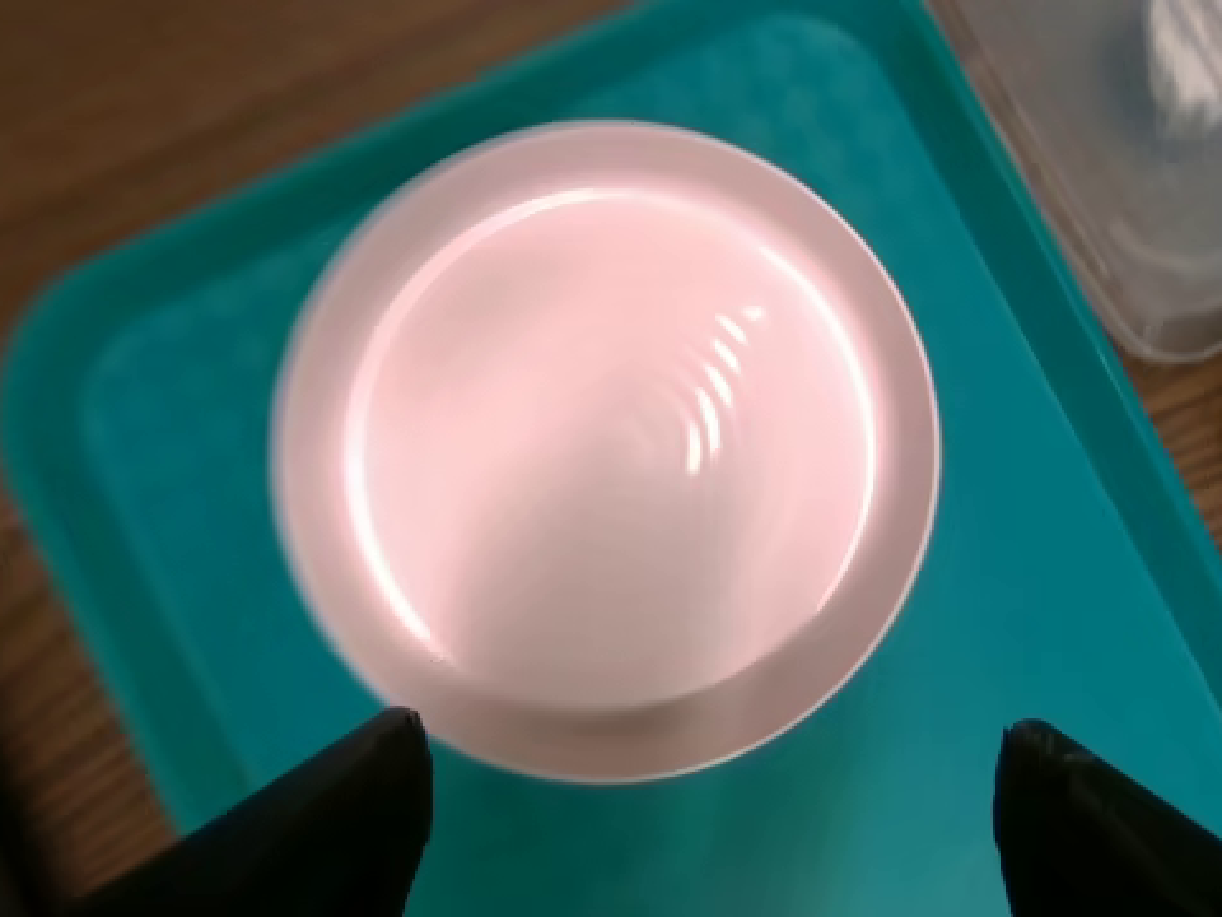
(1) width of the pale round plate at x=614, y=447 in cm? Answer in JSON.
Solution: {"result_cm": 19.2}
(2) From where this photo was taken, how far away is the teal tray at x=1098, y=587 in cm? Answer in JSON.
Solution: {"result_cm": 26.0}
